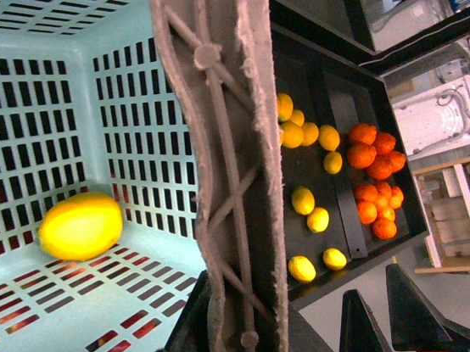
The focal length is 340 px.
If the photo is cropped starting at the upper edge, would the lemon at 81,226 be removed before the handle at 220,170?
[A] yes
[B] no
[B]
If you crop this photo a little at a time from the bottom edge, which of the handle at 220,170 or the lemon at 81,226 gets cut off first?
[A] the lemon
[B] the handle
[A]
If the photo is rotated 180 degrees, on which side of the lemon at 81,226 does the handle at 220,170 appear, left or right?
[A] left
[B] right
[A]
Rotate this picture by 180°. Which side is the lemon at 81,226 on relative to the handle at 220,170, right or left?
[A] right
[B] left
[A]
